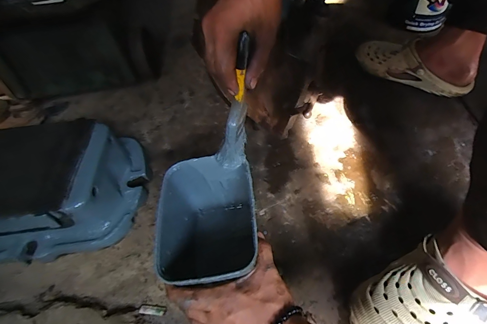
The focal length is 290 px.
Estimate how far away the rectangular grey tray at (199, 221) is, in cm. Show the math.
Opposite edges: (206, 156), (206, 286)
True span across the line of sight ≈ 18.5 cm
Span in the image = 286 − 156 = 130 px
Depth = focal length × true span / span in the image = 290 × 18.5 / 130 = 41.3 cm
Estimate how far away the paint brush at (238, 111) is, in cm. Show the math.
Opposite edges: (240, 35), (233, 169)
True span across the line of sight ≈ 16.6 cm
Span in the image = √((240 − 233)² + (169 − 35)²) = 134 px
Depth = focal length × true span / span in the image = 290 × 16.6 / 134 = 35.9 cm
